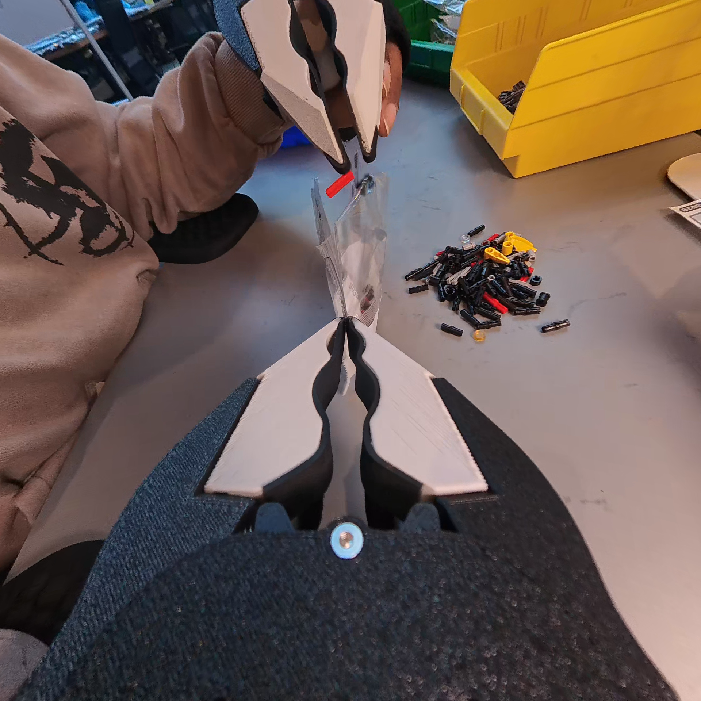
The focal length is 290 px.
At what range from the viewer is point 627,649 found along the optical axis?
0.141 feet

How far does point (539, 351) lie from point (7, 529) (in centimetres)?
39.1

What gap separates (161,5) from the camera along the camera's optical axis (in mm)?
2903

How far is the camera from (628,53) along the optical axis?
0.217 m

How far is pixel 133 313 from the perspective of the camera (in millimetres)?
313

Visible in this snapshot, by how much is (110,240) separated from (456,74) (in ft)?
1.447

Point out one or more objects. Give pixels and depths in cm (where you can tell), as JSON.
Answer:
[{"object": "red pin", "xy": [339, 184], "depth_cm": 14.6}, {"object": "clear bag", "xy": [360, 250]}, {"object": "table", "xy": [569, 398], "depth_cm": 17.5}]

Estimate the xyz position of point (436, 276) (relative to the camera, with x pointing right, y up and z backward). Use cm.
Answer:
(7.3, 6.3, -24.8)

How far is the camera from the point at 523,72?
372 millimetres

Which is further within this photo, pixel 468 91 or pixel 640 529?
pixel 468 91

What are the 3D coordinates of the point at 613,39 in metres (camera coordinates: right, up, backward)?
(0.187, 0.221, -0.209)

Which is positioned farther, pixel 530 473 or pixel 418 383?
pixel 418 383

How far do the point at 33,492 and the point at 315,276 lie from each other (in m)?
0.280

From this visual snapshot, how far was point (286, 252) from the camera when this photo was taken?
32.9cm

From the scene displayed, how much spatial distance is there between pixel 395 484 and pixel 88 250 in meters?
0.374

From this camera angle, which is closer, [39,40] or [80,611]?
[80,611]

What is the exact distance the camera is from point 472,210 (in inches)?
11.41

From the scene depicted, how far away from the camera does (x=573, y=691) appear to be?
3.7cm
